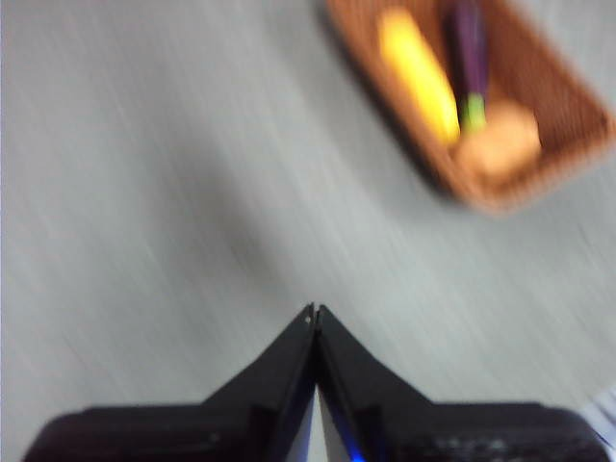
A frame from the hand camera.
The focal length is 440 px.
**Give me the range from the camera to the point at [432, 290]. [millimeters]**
401

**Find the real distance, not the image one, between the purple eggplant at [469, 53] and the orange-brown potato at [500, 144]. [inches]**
4.3

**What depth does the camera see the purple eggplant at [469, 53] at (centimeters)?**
46.4

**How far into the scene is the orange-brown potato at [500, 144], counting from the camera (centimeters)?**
43.3

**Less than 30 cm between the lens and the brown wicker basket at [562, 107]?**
No

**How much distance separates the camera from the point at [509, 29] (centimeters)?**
44.7

